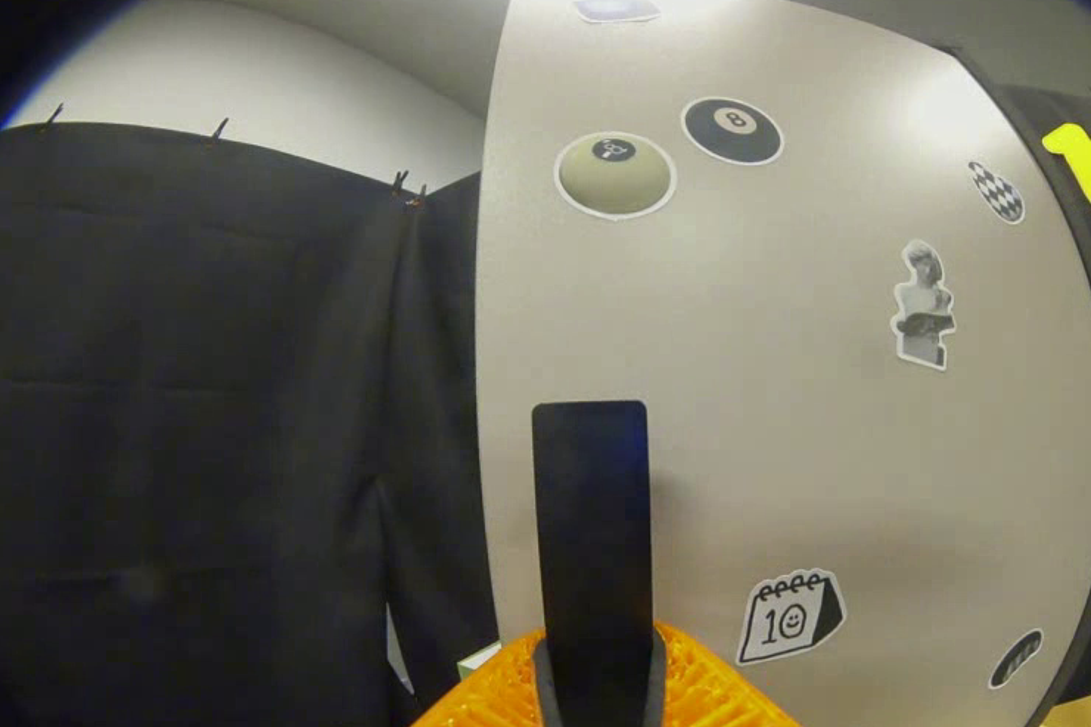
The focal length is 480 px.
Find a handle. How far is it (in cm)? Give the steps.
Location: (588, 531)
Endpoints: (543, 590), (652, 585)
Size in the image = √((652 - 543)² + (590 - 585)²) = 109 px
True size ≈ 2.8 cm
Depth = focal length × true size / size in the image = 480 × 2.8 / 109 = 12.3 cm
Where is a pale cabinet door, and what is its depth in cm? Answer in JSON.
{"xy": [839, 443], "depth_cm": 15.6}
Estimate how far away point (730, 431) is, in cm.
15.4
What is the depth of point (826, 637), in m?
0.153
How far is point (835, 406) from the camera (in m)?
0.156
